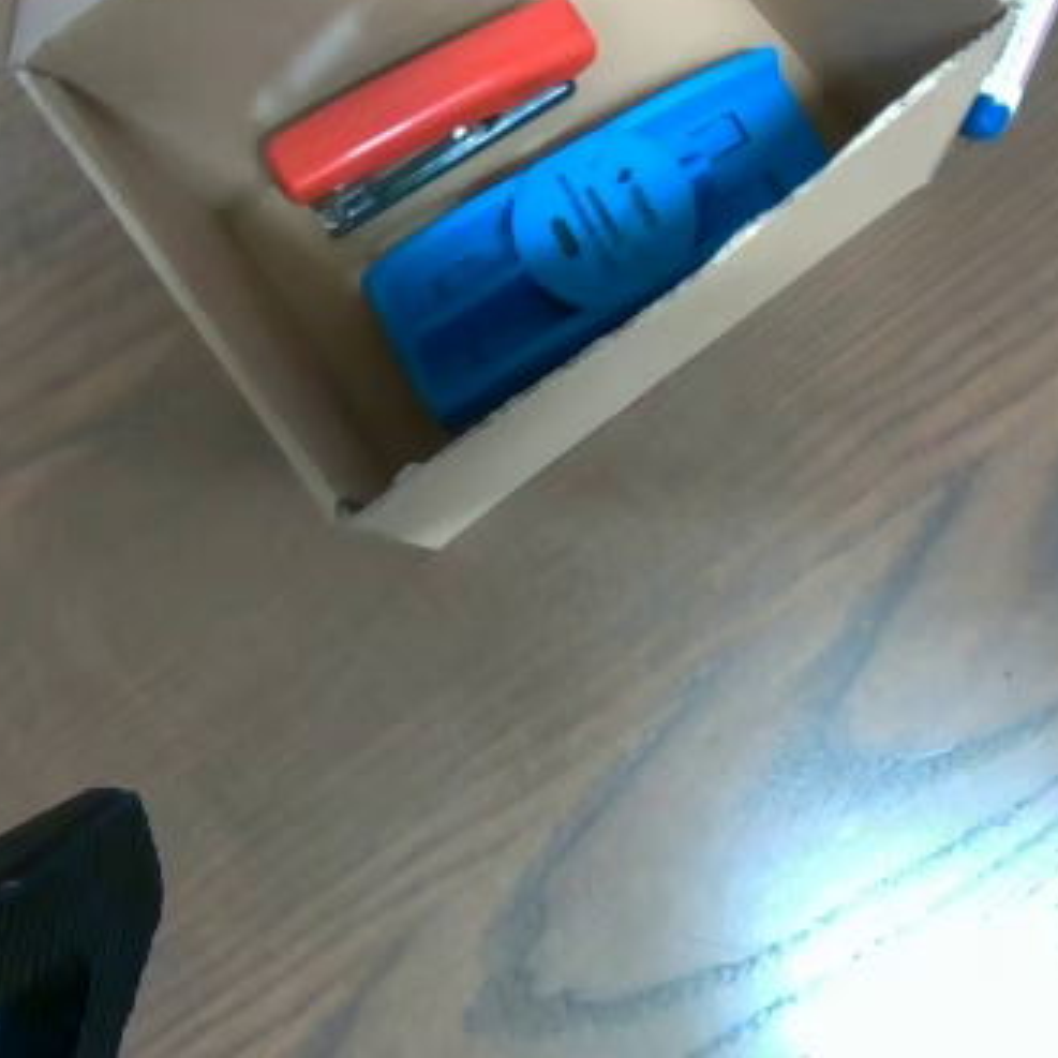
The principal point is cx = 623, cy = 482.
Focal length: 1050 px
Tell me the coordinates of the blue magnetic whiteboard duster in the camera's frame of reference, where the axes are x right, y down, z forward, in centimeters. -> -2.2, -6.4, 30.1
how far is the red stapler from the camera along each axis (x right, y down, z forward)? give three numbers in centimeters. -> -5.5, -10.8, 30.3
